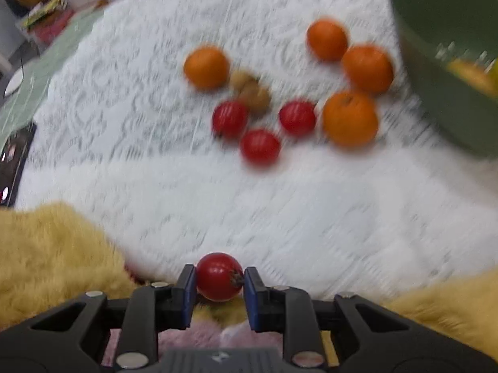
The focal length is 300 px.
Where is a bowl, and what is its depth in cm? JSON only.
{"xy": [442, 21], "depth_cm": 19.9}
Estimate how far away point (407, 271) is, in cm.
16.4
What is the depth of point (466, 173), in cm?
17.4
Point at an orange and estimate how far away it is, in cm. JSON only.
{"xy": [206, 68], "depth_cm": 26.7}
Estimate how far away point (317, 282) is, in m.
0.18
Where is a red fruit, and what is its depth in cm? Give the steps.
Position in the image: (228, 118)
Opposite edges: (212, 114), (247, 123)
Size in the image = sqrt((247 - 212)**2 + (123 - 114)**2) = 36 px
Real size ~ 2.9 cm
Distance from the camera = focal length * real size / size in the image = 300 * 2.9 / 36 = 24.2 cm
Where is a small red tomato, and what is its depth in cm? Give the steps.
Position in the image: (220, 273)
Opposite edges: (219, 252), (219, 301)
Size in the image = 301 - 252 = 49 px
Real size ~ 2.4 cm
Distance from the camera = focal length * real size / size in the image = 300 * 2.4 / 49 = 14.7 cm
